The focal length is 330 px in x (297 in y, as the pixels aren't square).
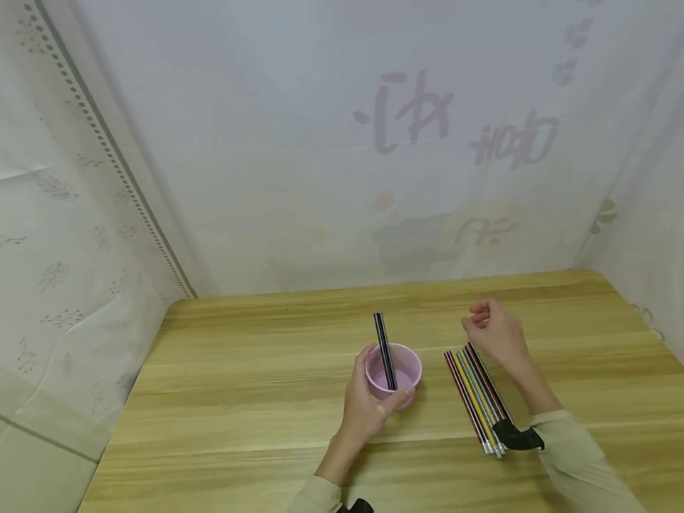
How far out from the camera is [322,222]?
1.985ft

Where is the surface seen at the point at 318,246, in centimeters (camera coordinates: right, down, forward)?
(-4.6, -2.0, 65.0)

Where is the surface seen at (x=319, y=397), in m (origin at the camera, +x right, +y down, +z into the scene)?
(-0.040, 0.282, 0.596)

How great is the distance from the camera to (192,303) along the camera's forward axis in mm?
769

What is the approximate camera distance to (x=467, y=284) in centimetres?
75.1

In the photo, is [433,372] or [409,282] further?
[409,282]

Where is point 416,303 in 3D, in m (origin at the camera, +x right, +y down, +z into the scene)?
(0.161, 0.112, 0.711)

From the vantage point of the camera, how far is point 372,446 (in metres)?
0.522

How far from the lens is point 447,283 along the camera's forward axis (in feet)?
2.471

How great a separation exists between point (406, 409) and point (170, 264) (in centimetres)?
55.7

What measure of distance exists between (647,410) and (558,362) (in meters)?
0.139

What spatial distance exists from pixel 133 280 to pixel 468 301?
2.163 feet

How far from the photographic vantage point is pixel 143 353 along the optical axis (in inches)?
26.04

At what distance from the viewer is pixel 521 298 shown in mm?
713

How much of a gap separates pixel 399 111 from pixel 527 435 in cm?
50.9

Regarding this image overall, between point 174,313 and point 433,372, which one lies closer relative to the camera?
point 433,372

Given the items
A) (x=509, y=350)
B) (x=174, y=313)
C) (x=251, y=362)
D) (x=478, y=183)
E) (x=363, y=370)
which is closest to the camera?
(x=509, y=350)

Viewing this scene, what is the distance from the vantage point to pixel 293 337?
686 mm

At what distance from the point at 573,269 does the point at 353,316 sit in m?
0.529

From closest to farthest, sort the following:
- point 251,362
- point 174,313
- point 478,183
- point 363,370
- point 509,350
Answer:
point 509,350 → point 363,370 → point 478,183 → point 251,362 → point 174,313

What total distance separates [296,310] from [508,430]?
446 millimetres

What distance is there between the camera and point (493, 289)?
0.738 metres

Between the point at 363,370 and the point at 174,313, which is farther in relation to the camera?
the point at 174,313
